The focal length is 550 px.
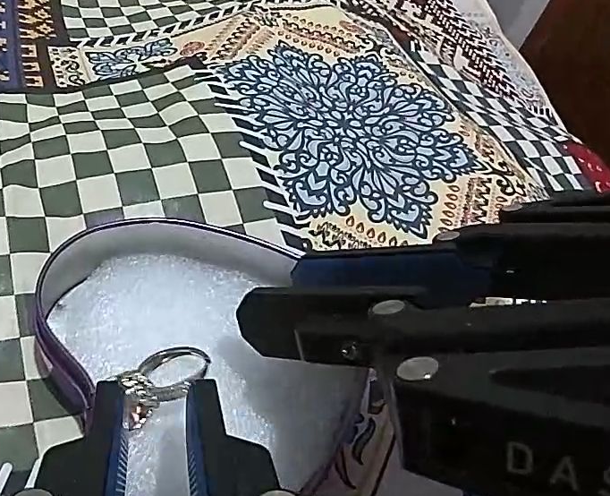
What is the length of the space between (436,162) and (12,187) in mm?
189

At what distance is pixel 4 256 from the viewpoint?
0.534 feet

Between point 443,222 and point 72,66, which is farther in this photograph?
point 72,66

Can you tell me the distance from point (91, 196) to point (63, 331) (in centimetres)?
6.8

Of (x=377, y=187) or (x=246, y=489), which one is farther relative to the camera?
(x=377, y=187)

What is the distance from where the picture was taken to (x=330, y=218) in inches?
8.97

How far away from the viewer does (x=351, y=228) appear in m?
0.230

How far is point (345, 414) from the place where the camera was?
0.147 meters

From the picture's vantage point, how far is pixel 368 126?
276mm

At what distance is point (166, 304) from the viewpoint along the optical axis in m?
0.158

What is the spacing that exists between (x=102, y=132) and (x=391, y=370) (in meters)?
0.169

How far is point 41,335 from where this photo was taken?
0.131 meters

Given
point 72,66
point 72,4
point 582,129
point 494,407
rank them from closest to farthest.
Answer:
1. point 494,407
2. point 72,66
3. point 72,4
4. point 582,129

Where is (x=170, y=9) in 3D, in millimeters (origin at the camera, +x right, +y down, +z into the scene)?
(-83, -161, 338)

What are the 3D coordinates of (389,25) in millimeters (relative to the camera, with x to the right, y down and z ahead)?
(71, -165, 392)

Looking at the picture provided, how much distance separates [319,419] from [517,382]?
75 mm

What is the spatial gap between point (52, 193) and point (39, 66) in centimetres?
12.0

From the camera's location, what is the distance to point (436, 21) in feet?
1.780

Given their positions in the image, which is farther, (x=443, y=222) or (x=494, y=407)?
(x=443, y=222)

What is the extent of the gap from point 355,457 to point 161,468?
64 mm

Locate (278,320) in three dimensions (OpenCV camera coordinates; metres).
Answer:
(-0.006, 0.018, 0.136)

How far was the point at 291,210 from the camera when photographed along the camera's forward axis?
0.723ft

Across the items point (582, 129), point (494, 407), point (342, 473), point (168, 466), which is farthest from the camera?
point (582, 129)
